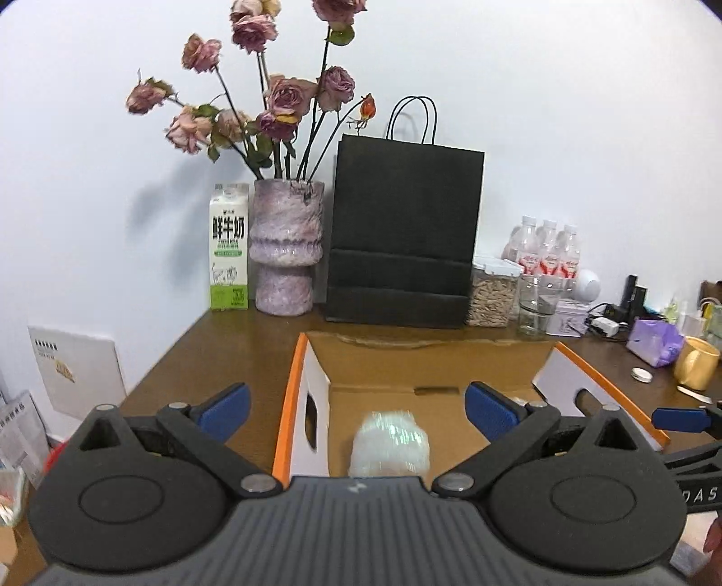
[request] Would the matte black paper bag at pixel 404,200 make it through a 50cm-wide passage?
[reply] Yes
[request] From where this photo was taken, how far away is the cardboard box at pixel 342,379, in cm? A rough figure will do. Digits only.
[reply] 39
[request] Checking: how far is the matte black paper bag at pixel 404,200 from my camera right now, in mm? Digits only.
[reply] 556
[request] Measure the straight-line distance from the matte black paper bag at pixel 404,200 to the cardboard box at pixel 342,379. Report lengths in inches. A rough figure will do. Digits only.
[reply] 13
